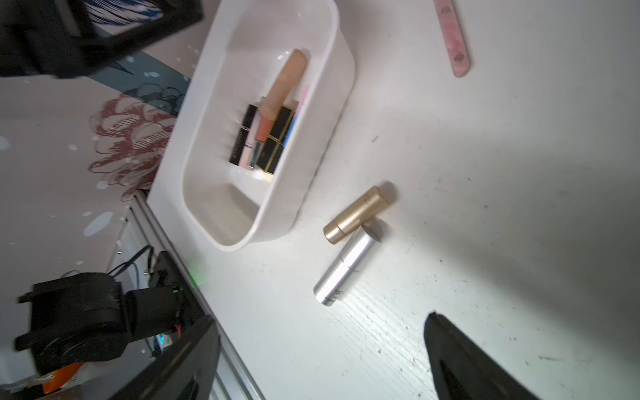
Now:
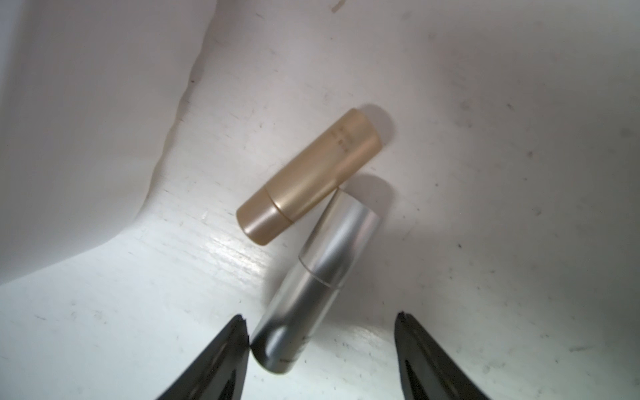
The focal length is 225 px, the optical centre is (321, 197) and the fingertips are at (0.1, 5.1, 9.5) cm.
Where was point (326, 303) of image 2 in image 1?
[352, 278]
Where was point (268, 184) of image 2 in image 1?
[336, 217]
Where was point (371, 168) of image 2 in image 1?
[381, 215]
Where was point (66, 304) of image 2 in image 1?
[260, 265]
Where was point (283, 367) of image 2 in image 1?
[327, 302]
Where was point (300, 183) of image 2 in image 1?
[347, 218]
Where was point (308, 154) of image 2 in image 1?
[352, 206]
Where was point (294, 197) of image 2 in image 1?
[346, 224]
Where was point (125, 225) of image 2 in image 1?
[285, 232]
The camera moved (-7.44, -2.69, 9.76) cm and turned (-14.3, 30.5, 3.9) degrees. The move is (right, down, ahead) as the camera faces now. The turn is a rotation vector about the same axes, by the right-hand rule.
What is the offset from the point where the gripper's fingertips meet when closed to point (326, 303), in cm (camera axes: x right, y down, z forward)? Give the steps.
In image 1: (352, 278)
Lens distortion: small
Without the rotation = (352, 278) rotated by (14.3, -30.5, -3.9) degrees = (232, 223)
Shift in x = 232 − 326 = -94 px
Pixels from centre = 232 − 321 = -89 px
Depth = (focal length × move right − pixels from centre × move ahead) / shift = (225 × (-7.44) − (-89) × 9.76) / (-94) = (-1674 − (-868.64)) / (-94) = -805.36 / (-94) = 8.6 cm
Right of the camera ≈ 0.2 cm
Down from the camera ≈ 3.7 cm
From the fingertips = (right, down, depth) − fingertips = (0.2, 3.7, 8.6) − (0.1, 5.1, 9.5) = (0.1, -1.4, -0.9) cm
Would closing now pinch that exact spot? maybe
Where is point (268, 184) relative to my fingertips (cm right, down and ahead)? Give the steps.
In image 1: (336, 217)
Lens distortion: small
Without the rotation = (336, 217) rotated by (14.3, -30.5, -3.9) degrees = (206, 161)
Shift in x = 206 − 268 = -62 px
Pixels from centre = 206 − 321 = -115 px
Depth = (focal length × move right − pixels from centre × move ahead) / shift = (225 × (-7.44) − (-115) × 9.76) / (-62) = (-1674 − (-1122.4)) / (-62) = -551.6 / (-62) = 8.9 cm
Right of the camera = (x − centre x) × depth / focal length = (268 − 321) × 8.9 / 225 = -2.1 cm
Down from the camera = (y − centre y) × depth / focal length = (184 − 197) × 8.9 / 225 = -0.5 cm
From the fingertips = (right, down, depth) − fingertips = (-2.1, -0.5, 8.9) − (0.1, 5.1, 9.5) = (-2.2, -5.6, -0.6) cm
Would closing now pinch that exact spot? no
